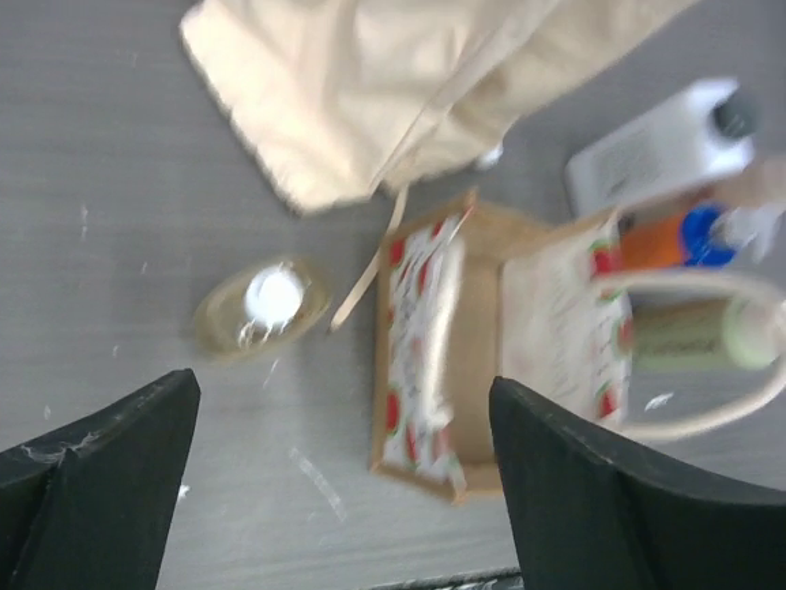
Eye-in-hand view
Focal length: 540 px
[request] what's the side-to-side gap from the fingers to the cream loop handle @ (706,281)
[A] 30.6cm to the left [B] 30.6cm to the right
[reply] [B] 30.6cm to the right
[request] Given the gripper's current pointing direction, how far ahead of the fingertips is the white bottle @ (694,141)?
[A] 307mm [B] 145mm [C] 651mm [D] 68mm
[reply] [A] 307mm
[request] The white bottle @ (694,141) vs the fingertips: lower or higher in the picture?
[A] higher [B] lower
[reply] [A] higher
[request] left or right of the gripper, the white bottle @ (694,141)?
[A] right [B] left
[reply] [A] right
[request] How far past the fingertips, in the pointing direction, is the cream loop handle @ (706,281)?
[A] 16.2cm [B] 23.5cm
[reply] [B] 23.5cm
